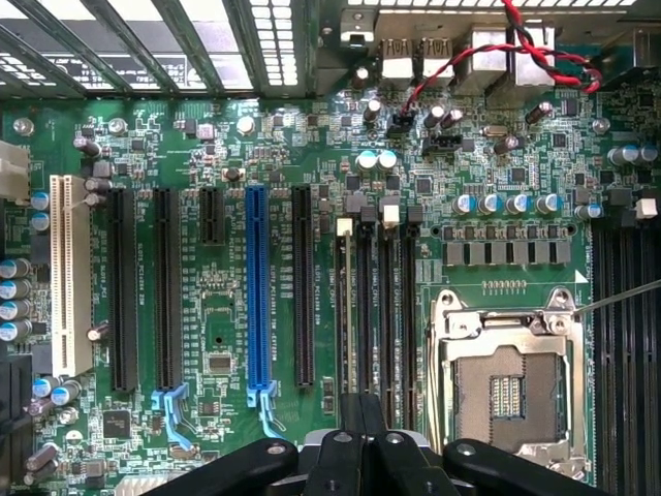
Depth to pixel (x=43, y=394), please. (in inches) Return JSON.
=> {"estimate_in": 7.0}
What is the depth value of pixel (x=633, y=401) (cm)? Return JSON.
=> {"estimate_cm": 19.5}
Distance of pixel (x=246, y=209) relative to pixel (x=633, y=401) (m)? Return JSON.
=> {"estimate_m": 0.206}
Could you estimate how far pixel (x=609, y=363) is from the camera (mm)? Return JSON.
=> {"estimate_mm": 194}
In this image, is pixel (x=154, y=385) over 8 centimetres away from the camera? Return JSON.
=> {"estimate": true}
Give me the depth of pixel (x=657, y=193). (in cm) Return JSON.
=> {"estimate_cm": 19.1}
